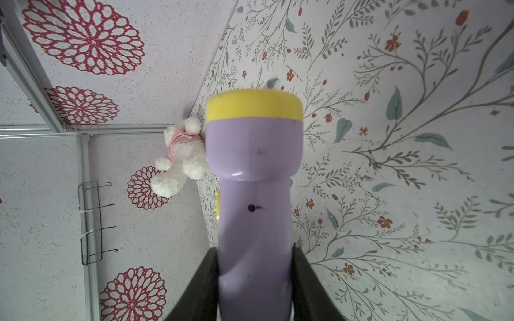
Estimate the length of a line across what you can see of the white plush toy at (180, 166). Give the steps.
True size ≈ 24.1 cm
Opposite edges: (174, 194), (193, 117)
Size in pixels = √((193 - 174)² + (194 - 117)²) = 79 px
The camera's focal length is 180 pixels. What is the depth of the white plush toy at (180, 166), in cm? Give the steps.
Depth = focal length × true size / size in pixels = 180 × 24.1 / 79 = 54.9 cm
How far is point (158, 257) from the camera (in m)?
0.682
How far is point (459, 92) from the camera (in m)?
0.154
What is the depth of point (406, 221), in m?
0.194
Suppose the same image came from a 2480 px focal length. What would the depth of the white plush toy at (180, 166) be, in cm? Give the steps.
Depth = focal length × true size / size in pixels = 2480 × 24.1 / 79 = 756.6 cm
